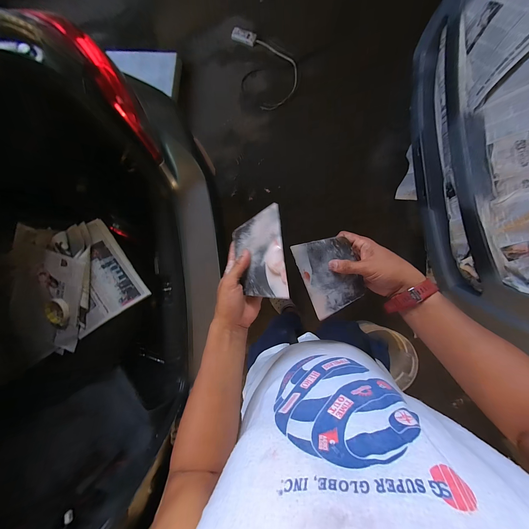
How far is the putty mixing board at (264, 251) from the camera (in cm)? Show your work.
Endpoints: (273, 203), (284, 299)
Actual span ≈ 15.9 cm
Span in pixels = sqrt((284 - 273)^2 + (299 - 203)^2) = 97 px
Focal length ≈ 230 px
Depth = focal length * actual span / span in pixels = 230 * 15.9 / 97 = 37.7 cm
